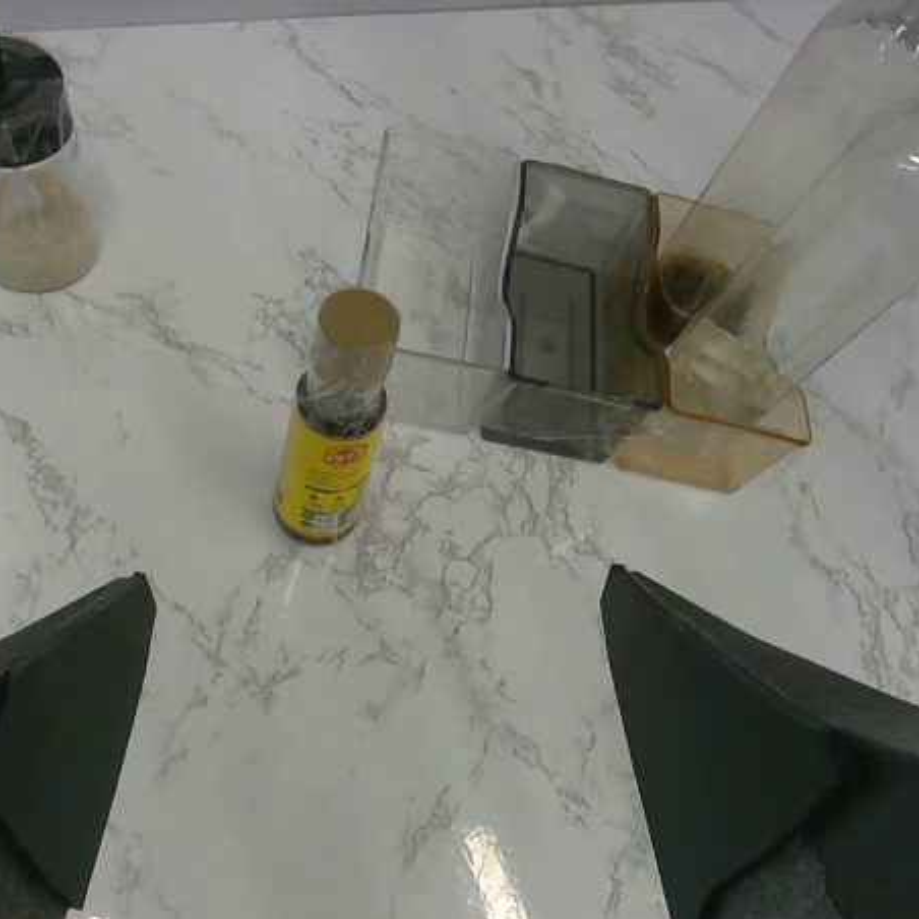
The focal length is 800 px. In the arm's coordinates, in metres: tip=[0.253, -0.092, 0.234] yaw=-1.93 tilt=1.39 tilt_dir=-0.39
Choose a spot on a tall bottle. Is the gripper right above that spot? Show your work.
Tall bottle: pixel (905, 194)
Going straight down, the gripper lands at: (291, 783)
Error right in the picture ≈ 0.211 m
Error up in the picture ≈ 0.189 m
Picture right, in the arm's axes = (cos(yaw), sin(yaw)) = (cos(-1.93), sin(-1.93)) = (-0.352, -0.936)
Picture up, in the arm's axes = (-sin(yaw), cos(yaw)) = (0.936, -0.352)
Move = error right * picture right + error up * picture up = 0.211 * (-0.352, -0.936) + 0.189 * (0.936, -0.352) = (0.103, -0.264) m
Target = tip + move = (0.253, -0.092) + (0.103, -0.264) = (0.356, -0.356) m
Length of the move = sqrt(0.103^2 + (-0.264)^2) = 0.283 m
Lined up (within 0.02 m)? 0.283 >= 0.02, so no
